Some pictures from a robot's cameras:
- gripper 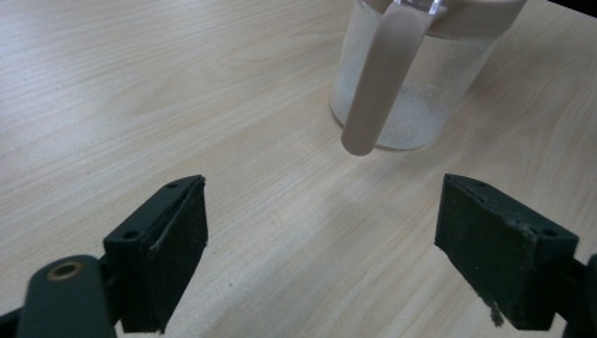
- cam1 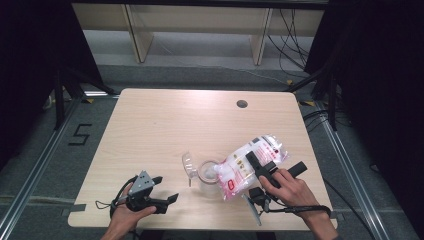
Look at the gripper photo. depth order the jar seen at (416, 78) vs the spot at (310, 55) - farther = spot at (310, 55)
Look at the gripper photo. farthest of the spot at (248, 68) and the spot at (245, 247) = spot at (248, 68)
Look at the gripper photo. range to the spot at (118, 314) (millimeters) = 63
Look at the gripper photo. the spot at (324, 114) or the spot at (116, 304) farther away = spot at (324, 114)
